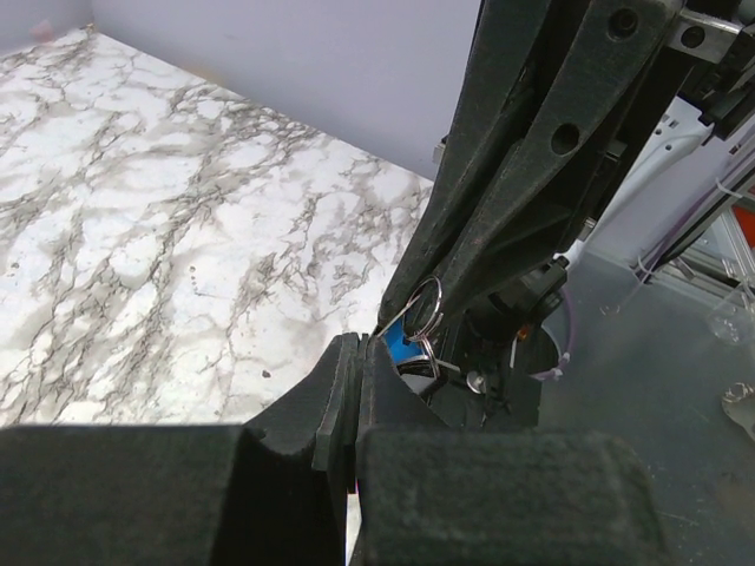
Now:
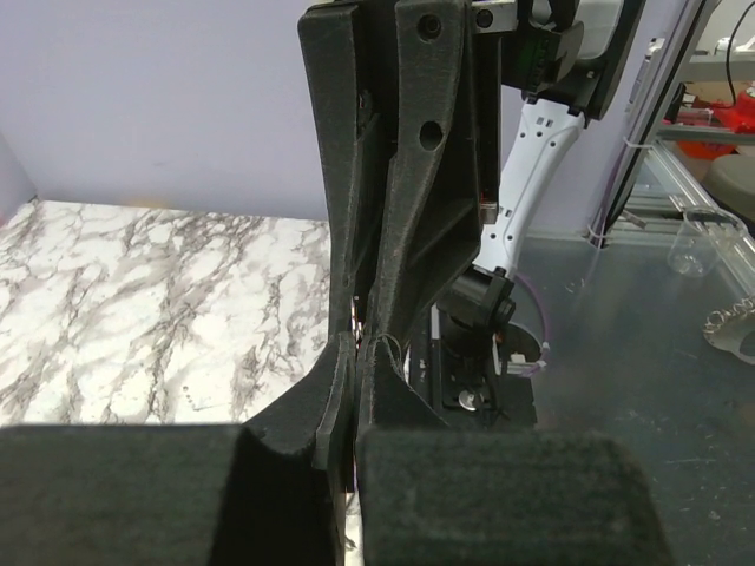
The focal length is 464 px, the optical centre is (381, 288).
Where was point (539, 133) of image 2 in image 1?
[658, 131]
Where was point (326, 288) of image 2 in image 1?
[363, 224]
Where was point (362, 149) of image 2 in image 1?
moved
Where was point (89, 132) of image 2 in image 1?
out of view
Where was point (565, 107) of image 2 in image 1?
[697, 112]
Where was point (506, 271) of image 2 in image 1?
[569, 263]
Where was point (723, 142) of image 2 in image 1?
out of view
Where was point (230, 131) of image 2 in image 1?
[318, 28]
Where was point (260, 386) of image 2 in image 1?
[269, 293]
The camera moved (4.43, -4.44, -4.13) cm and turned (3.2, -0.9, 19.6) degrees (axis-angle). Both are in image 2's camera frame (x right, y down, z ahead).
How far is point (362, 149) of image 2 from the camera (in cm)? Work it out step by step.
Same point in image 1: it moved, so can't triangulate
Estimated depth: about 16.4 cm
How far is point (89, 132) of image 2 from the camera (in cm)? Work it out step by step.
Same point in image 1: out of view, so can't triangulate
Estimated depth: about 77.8 cm
